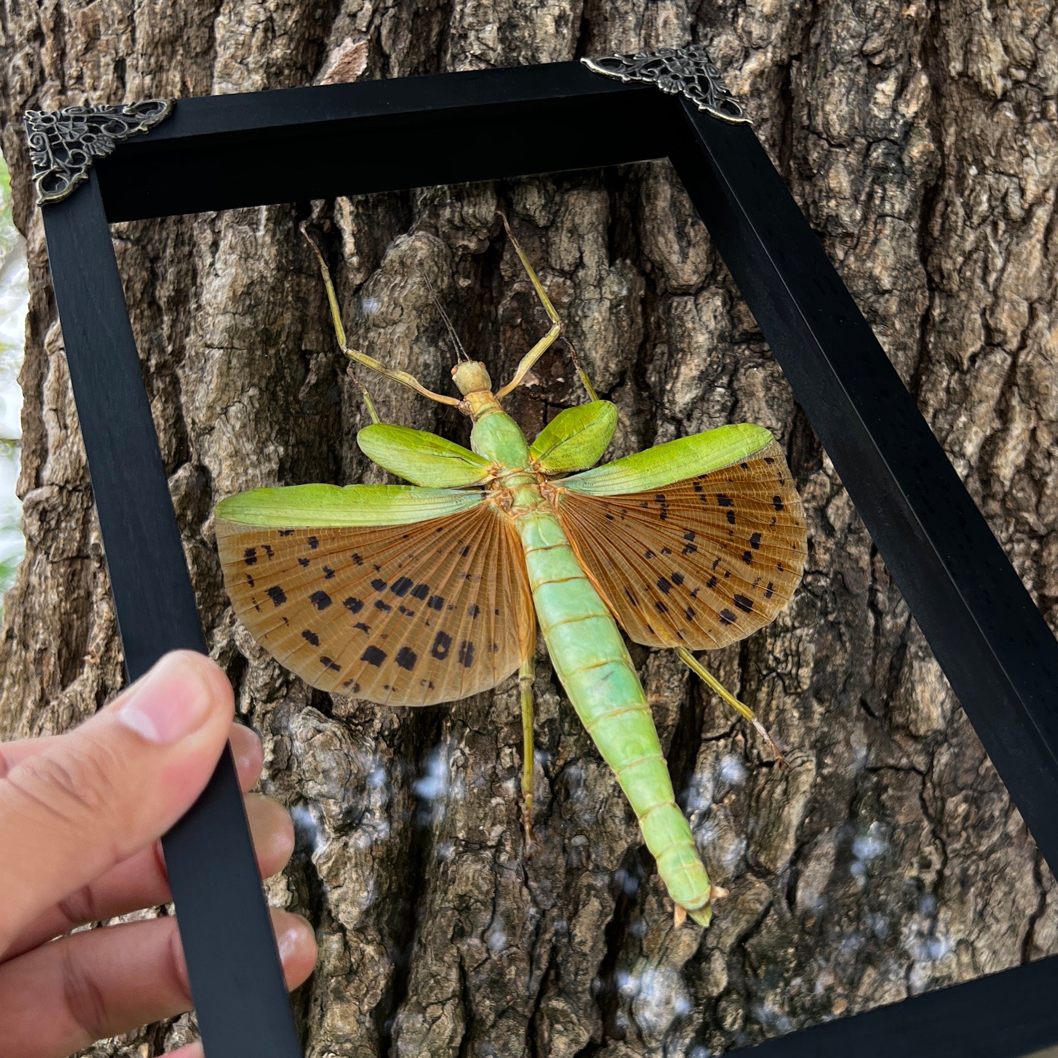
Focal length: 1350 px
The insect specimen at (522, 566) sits 238 millimetres from the camera.
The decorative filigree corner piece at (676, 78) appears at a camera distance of 256 millimetres.
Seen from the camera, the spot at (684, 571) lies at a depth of 247 millimetres.
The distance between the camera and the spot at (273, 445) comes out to 254 millimetres.
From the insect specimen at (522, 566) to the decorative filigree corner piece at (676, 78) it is 98 millimetres.
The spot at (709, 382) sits 263 millimetres from the camera.
